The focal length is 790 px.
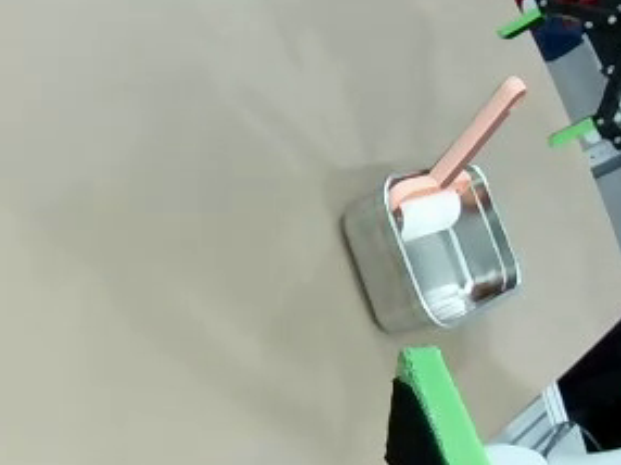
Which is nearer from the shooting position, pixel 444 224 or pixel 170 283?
pixel 170 283

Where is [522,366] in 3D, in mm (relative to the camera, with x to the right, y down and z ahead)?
(220, 138, 789)

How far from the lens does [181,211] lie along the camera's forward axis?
51.7cm

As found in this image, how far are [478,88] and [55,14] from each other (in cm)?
59.5

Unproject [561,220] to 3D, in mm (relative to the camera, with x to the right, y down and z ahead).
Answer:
(327, -11, 994)

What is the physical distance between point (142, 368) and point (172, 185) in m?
0.130

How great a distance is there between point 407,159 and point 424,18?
0.239 meters

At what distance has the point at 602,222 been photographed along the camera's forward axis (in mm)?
1122

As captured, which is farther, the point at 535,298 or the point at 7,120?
the point at 535,298

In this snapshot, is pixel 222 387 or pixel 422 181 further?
pixel 422 181

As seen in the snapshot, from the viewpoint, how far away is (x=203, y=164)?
0.548 metres

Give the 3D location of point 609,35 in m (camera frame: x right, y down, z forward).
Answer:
(0.224, -0.137, 0.544)

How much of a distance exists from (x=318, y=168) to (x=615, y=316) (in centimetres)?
60.0

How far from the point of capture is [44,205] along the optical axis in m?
0.439

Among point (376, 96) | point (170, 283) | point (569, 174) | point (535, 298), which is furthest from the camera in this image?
point (569, 174)

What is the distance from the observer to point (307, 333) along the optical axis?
569mm

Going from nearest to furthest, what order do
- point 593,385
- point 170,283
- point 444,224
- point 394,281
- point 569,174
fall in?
point 170,283 → point 394,281 → point 444,224 → point 569,174 → point 593,385

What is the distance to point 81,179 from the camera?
1.530ft

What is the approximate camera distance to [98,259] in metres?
0.456

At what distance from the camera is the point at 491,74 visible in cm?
99.1

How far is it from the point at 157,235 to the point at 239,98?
0.156 meters

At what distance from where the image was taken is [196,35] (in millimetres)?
590

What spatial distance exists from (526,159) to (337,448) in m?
0.551
